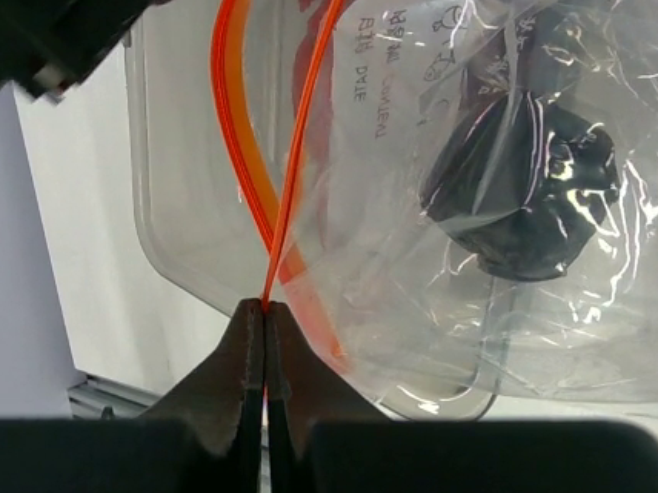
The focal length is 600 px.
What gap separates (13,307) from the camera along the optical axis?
845 mm

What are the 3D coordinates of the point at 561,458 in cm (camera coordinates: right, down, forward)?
(1.3, 1.2, 3.5)

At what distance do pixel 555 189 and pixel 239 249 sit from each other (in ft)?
0.79

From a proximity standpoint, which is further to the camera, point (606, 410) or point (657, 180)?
point (606, 410)

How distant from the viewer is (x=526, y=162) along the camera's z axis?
306mm

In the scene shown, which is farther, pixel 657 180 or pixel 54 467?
pixel 657 180

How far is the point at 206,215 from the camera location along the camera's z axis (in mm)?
483

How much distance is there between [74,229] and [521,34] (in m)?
0.64

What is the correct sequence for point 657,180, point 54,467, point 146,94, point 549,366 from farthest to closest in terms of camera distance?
point 146,94 → point 549,366 → point 657,180 → point 54,467

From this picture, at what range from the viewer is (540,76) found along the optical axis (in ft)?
0.98

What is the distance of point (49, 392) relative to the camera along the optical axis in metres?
0.88

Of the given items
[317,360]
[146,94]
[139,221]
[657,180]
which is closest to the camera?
[317,360]

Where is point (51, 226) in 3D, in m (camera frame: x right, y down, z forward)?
(-0.390, -0.028, 0.811)

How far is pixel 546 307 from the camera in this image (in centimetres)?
33.0

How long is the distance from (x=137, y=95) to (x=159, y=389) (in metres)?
0.39

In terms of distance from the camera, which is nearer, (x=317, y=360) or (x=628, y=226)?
(x=317, y=360)

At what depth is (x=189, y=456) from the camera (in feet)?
0.13

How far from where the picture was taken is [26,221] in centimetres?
85.9

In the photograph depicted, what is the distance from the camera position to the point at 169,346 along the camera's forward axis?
65.1 centimetres

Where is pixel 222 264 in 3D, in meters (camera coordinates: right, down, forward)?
(-0.079, 0.014, 0.438)

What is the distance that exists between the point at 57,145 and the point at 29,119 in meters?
0.09

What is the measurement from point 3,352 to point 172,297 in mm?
386

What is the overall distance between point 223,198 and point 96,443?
467mm
